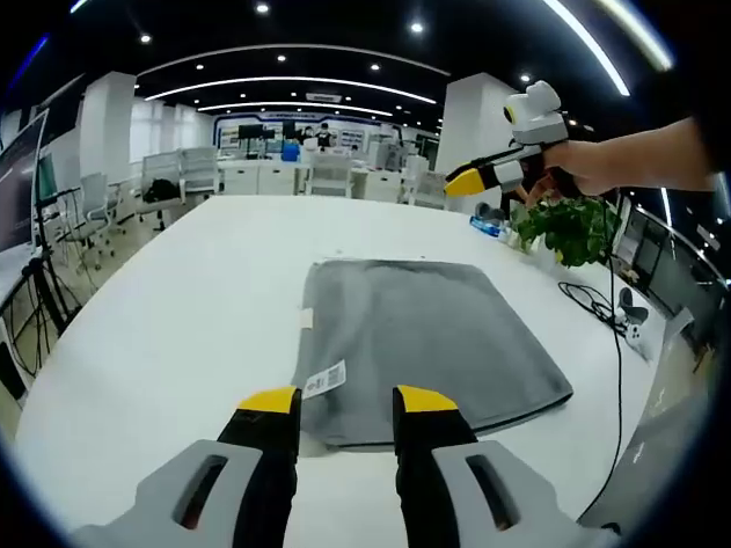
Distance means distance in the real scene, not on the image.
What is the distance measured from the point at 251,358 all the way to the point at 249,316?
76 mm

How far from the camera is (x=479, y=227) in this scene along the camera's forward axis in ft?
3.19

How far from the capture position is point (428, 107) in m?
4.93

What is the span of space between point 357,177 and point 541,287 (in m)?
2.47

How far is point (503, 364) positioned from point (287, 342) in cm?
28.8

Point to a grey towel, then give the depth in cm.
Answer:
(423, 337), 32.1 cm

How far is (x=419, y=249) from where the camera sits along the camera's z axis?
2.018 feet

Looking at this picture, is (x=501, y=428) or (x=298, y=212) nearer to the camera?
(x=501, y=428)

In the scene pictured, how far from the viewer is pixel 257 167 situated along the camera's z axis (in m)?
2.26

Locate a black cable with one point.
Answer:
(620, 378)

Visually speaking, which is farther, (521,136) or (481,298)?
(481,298)

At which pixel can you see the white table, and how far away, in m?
(180, 308), 0.280 m

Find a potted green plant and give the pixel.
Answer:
(568, 227)

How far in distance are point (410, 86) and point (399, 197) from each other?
10.581 ft

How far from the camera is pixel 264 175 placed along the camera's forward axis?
2.31m

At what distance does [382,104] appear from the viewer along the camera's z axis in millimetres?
5125

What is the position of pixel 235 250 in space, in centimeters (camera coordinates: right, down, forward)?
(-27.1, -5.0, 46.4)

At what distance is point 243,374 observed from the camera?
0.22m

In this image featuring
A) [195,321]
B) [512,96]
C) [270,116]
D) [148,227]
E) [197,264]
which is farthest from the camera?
[270,116]

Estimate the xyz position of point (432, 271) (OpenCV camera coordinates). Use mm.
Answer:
(143, -5, 511)

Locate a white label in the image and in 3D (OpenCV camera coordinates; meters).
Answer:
[327, 377], at (-0.036, 0.098, 0.219)

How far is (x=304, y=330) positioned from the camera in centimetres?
30.0
